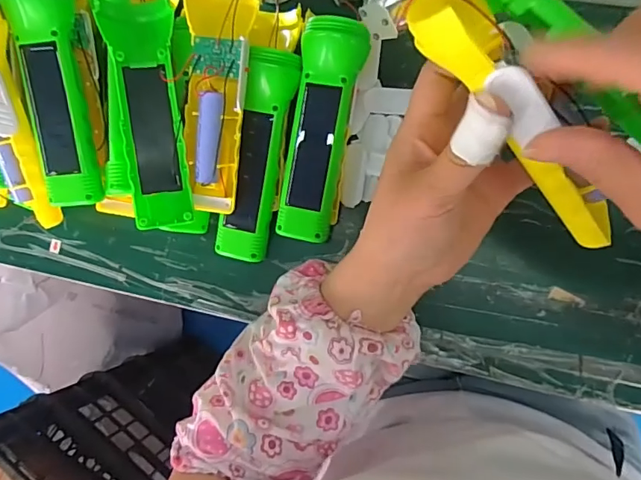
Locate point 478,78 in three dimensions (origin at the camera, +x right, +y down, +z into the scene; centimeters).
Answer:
(6.9, -7.1, 21.1)

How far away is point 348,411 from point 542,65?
23.8cm

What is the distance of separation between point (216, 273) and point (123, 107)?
0.153 m

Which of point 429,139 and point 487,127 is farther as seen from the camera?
point 429,139

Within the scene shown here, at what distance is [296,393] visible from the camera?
0.306m

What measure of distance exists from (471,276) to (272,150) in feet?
0.611

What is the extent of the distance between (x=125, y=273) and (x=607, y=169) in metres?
0.361

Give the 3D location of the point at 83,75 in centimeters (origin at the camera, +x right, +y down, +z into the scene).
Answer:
(-17.3, -12.0, 33.5)

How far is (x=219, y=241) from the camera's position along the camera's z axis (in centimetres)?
37.8

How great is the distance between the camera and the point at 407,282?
272 millimetres

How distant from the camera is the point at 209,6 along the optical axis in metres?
0.329

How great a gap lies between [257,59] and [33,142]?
0.573 feet

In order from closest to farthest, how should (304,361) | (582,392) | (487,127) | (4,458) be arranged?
(487,127)
(304,361)
(582,392)
(4,458)

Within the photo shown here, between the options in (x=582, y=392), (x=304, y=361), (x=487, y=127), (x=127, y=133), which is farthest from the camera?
(x=582, y=392)

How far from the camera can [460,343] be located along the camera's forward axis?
387 mm

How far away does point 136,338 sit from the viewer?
100.6 cm

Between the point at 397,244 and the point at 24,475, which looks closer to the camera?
the point at 397,244

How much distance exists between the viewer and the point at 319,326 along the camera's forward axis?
0.913ft

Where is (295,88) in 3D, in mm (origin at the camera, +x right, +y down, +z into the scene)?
(-19, -115, 354)

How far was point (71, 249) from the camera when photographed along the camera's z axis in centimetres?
41.5

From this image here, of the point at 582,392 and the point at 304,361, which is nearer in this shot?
the point at 304,361

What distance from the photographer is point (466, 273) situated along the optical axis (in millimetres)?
386
